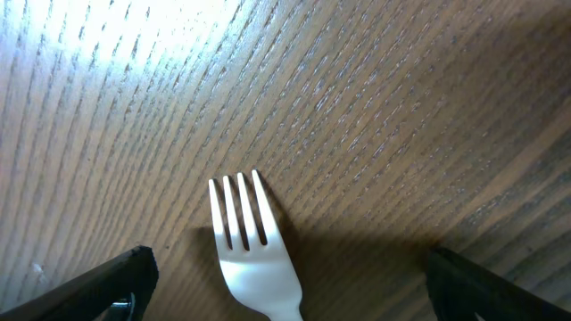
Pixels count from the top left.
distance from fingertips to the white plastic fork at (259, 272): 10 millimetres
